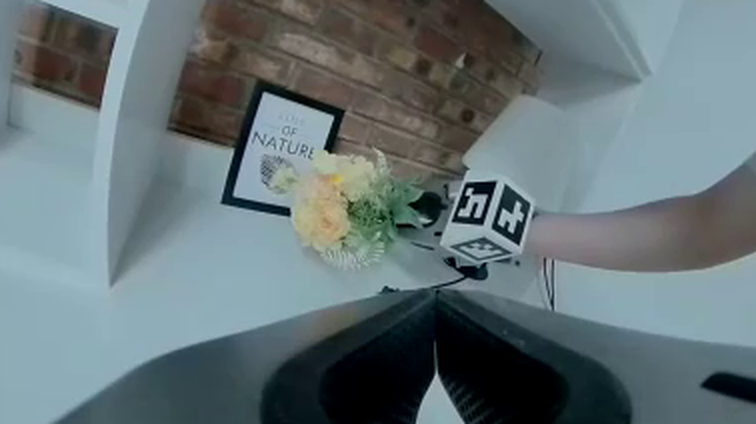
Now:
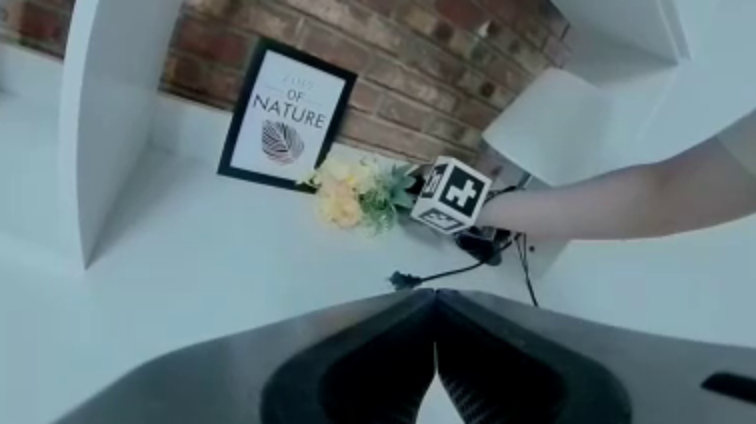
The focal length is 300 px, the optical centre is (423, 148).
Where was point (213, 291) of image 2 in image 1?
[222, 304]
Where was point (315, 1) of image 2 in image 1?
[304, 45]
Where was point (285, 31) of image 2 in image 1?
[278, 73]
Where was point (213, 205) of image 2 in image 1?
[217, 231]
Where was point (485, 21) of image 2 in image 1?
[460, 53]
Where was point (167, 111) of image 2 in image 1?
[174, 147]
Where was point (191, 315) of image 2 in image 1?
[204, 324]
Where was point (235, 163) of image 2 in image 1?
[236, 193]
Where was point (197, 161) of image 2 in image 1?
[201, 192]
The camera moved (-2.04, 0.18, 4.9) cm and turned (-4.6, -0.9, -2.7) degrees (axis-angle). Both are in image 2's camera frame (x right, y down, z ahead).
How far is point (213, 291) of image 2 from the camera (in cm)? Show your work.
In image 1: (222, 304)
Lens distortion: too large to triangulate
Depth ≈ 23.3 cm
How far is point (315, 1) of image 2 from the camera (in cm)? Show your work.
In image 1: (304, 45)
Lens distortion: too large to triangulate
Depth ≈ 42.8 cm
